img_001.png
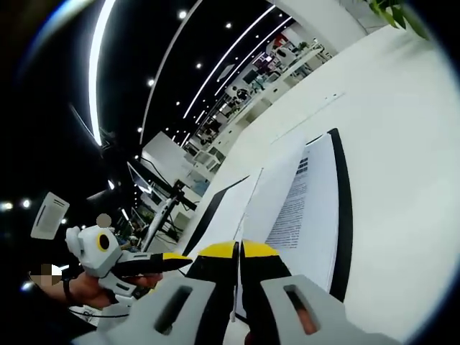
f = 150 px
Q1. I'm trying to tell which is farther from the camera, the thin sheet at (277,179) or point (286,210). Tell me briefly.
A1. The thin sheet at (277,179) is further.

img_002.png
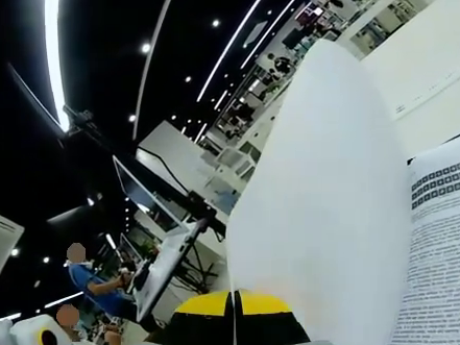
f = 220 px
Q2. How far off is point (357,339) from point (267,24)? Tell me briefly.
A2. Looks like 675.1 centimeters.

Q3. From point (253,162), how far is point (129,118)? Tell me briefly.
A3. It comes to 257.7 centimeters.

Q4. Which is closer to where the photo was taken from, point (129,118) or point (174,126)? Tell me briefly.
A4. The closer one is point (129,118).

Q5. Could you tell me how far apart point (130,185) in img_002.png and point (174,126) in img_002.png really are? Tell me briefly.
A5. The distance is about 503.5 centimeters.

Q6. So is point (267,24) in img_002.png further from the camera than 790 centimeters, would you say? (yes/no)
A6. no

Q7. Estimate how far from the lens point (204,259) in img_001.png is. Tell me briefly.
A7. Around 7.8 centimeters.

